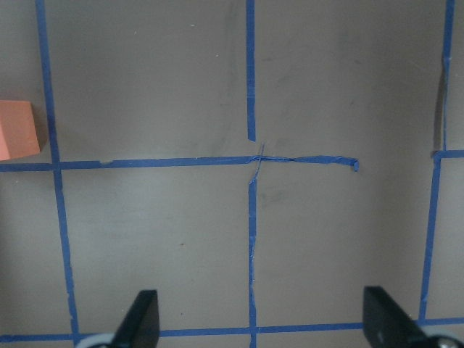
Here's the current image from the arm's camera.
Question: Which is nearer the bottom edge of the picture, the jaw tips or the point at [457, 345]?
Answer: The point at [457, 345].

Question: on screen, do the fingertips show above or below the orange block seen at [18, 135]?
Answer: Below.

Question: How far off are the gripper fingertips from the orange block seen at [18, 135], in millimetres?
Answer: 349 millimetres.

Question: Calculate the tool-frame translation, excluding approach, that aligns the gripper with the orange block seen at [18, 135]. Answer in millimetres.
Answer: Left by 256 millimetres / up by 79 millimetres.

